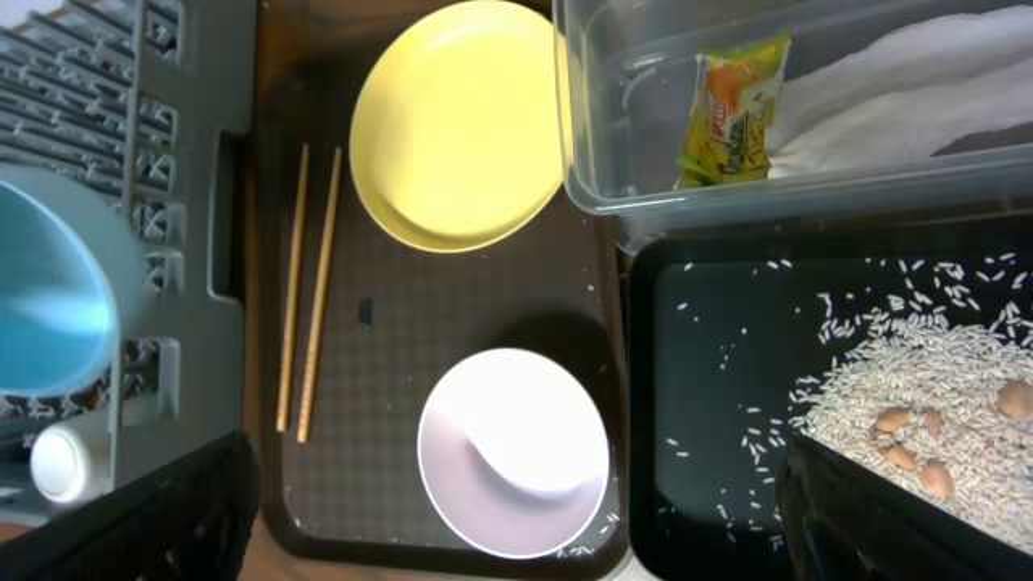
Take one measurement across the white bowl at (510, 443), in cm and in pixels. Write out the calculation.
True size: about 12.0 cm
Opposite edges: (418, 453), (607, 453)
Apparent size = 607 - 418 = 189 px
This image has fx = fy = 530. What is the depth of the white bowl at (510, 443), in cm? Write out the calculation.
Depth = focal length * true size / apparent size = 530 * 12.0 / 189 = 33.7 cm
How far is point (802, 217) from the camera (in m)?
0.296
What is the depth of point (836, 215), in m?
0.289
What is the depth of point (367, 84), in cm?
40.1
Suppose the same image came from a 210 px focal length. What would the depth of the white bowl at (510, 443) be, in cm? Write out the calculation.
Depth = focal length * true size / apparent size = 210 * 12.0 / 189 = 13.3 cm
